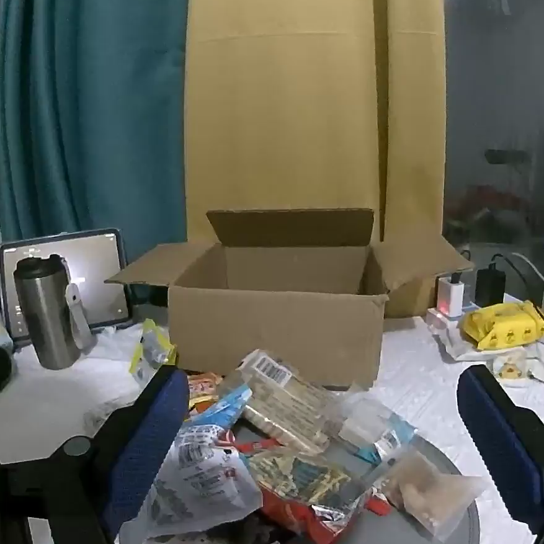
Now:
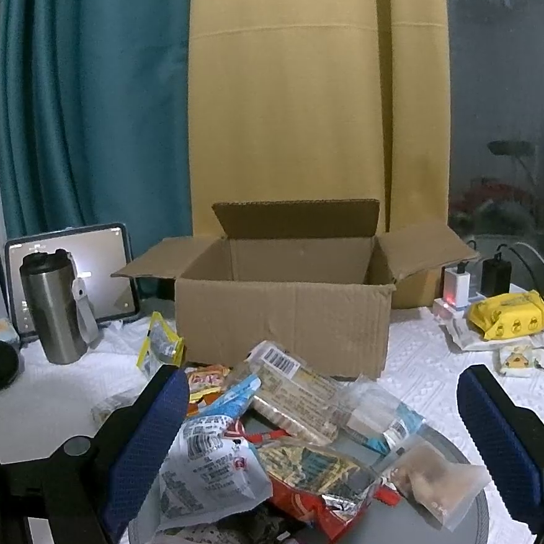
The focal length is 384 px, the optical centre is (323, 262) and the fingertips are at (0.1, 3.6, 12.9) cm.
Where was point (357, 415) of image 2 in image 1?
[349, 424]
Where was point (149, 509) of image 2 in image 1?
[144, 513]
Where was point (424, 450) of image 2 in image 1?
[416, 461]
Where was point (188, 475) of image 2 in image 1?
[179, 483]
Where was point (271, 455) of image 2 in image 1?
[261, 465]
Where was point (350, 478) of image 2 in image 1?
[341, 488]
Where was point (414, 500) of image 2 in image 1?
[404, 511]
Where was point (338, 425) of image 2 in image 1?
[329, 434]
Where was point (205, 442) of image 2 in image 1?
[196, 451]
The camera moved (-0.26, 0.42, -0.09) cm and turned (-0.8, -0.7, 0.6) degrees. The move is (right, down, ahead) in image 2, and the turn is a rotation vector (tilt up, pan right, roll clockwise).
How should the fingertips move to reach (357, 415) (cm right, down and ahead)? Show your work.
In image 1: (349, 424)
Lens distortion: small
Without the rotation = (349, 424) rotated by (0.8, 0.7, -0.6) degrees = (355, 418)
Disparity in y = 418 - 415 = 3 px, too small to triangulate
Depth by eye ≈ 35.1 cm
Right of the camera ≈ 3.3 cm
Down from the camera ≈ 14.9 cm
Offset = (right, down, depth) - fingertips = (3.3, 14.9, 35.1) - (0.1, 3.6, 12.9) = (3.2, 11.3, 22.2) cm
Would closing now pinch that exact spot? no
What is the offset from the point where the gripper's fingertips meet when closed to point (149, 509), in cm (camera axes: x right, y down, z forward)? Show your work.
In image 1: (144, 513)
Lens distortion: too large to triangulate
Depth by eye ≈ 25.8 cm
Right of the camera ≈ -15.2 cm
Down from the camera ≈ 21.6 cm
Offset = (right, down, depth) - fingertips = (-15.2, 21.6, 25.8) - (0.1, 3.6, 12.9) = (-15.3, 18.0, 12.9) cm
Would closing now pinch that exact spot? no
